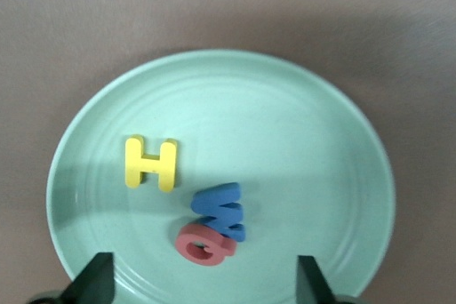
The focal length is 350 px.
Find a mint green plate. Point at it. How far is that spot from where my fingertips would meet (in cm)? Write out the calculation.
Where the fingertips would meet: pixel (206, 275), depth ≈ 16.4 cm
Mint green plate: pixel (253, 121), depth ≈ 20.1 cm
Forward = object depth - fingertip depth = 20.1 - 16.4 = 3.7 cm
Right of the fingertips ≈ 2.6 cm
Down from the fingertips ≈ -7.6 cm
Total distance = √(forward² + right² + down²) = √(3.7² + 2.6² + (-7.6)²) = 8.8 cm
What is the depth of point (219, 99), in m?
0.20
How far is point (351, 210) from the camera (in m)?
0.21
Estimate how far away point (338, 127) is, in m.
0.19
